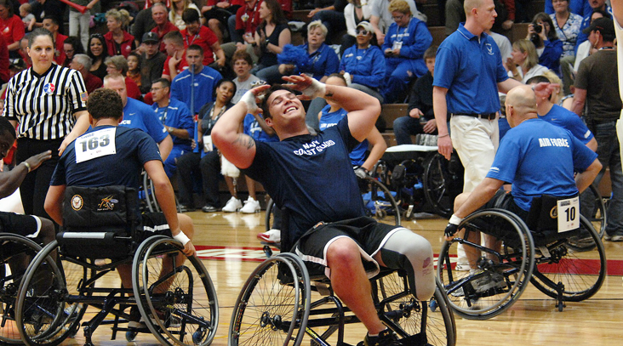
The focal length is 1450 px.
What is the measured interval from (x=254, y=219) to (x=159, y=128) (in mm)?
4538

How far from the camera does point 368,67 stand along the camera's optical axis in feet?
49.9

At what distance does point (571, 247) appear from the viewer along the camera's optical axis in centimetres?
970

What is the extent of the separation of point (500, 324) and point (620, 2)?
1.84 metres

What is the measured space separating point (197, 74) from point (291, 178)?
11.2 meters

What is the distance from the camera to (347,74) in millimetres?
13806

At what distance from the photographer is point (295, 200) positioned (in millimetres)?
5629

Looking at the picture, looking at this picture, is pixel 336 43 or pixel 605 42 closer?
pixel 605 42

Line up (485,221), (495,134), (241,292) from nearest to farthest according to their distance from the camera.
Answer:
(241,292), (485,221), (495,134)

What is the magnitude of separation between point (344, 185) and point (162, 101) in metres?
10.9

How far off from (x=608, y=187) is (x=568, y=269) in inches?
197

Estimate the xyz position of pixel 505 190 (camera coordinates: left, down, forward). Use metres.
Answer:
(-1.06, 0.10, 7.95)

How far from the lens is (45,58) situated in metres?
8.71

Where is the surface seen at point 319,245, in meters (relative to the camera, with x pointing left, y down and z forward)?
(-0.03, 0.26, 5.16)

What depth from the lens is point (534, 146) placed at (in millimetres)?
7364

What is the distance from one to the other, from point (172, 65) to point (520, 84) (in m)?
9.66

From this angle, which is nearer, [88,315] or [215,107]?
[88,315]

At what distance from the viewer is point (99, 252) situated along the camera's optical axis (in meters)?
6.06

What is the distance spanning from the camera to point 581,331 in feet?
21.8

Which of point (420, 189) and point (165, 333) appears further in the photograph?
point (420, 189)

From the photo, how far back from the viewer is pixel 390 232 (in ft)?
17.3

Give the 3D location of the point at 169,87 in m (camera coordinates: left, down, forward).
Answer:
(1.72, -1.03, 17.52)

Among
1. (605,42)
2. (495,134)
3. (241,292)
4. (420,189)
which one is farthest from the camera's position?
(420,189)
